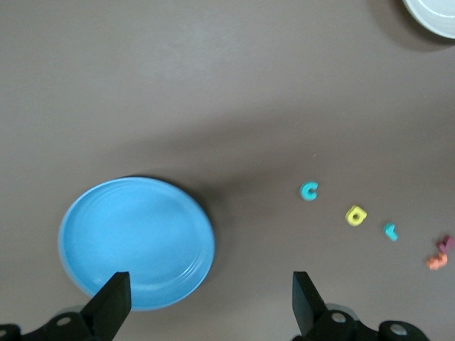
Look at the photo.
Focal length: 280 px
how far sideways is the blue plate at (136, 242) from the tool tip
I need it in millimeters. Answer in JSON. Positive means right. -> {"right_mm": -118}
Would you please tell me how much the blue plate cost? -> I'm sorry, but the plate's price can't be told from this photo.
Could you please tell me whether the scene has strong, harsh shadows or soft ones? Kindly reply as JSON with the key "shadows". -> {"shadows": "soft"}
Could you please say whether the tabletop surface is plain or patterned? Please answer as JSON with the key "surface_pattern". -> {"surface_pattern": "plain"}
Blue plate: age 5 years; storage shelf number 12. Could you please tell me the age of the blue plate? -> 5 years
